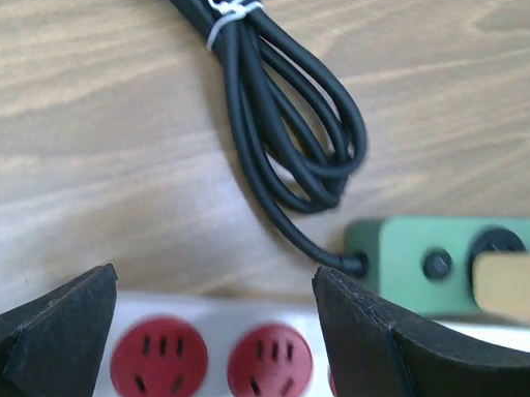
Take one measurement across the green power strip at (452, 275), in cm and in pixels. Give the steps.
Real span ≈ 4.5 cm
Edges: (452, 217), (452, 314)
Span in the image = 314 − 217 = 97 px
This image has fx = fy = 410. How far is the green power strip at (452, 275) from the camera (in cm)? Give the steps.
Depth = focal length × real span / span in the image = 410 × 4.5 / 97 = 19.0 cm
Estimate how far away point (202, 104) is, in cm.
18.9
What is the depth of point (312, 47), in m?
0.204
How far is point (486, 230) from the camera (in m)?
0.192
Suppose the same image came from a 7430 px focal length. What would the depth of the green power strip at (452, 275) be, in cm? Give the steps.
Depth = focal length × real span / span in the image = 7430 × 4.5 / 97 = 344.7 cm
